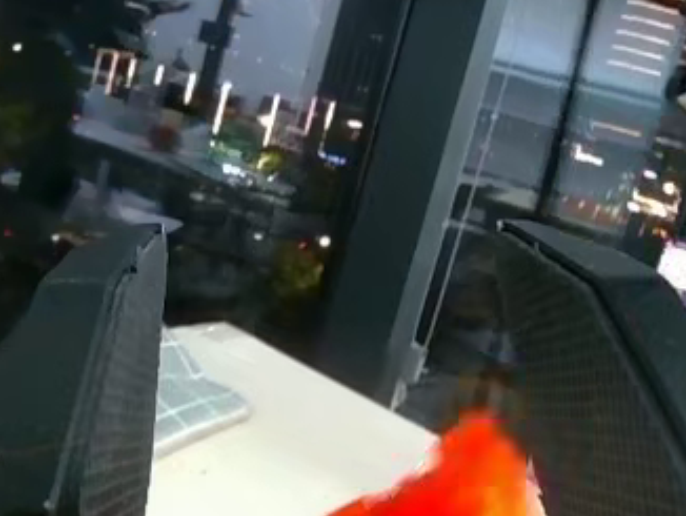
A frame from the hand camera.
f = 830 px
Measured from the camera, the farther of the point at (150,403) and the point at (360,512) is the point at (360,512).
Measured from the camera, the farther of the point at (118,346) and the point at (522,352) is the point at (522,352).
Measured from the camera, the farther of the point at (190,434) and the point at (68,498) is the point at (190,434).
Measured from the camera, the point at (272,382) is 33 inches away.
